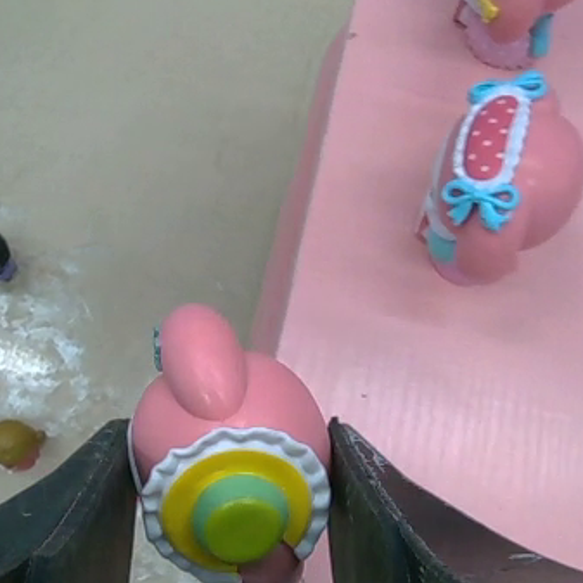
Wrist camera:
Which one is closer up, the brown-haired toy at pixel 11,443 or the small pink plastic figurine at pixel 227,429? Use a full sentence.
Out of the brown-haired toy at pixel 11,443 and the small pink plastic figurine at pixel 227,429, closest to the camera is the small pink plastic figurine.
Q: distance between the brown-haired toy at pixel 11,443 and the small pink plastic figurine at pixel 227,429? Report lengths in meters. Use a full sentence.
The straight-line distance between the brown-haired toy at pixel 11,443 and the small pink plastic figurine at pixel 227,429 is 0.420 m.
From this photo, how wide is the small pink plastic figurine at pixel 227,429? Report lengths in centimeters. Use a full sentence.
The small pink plastic figurine at pixel 227,429 measures 3.8 cm across.
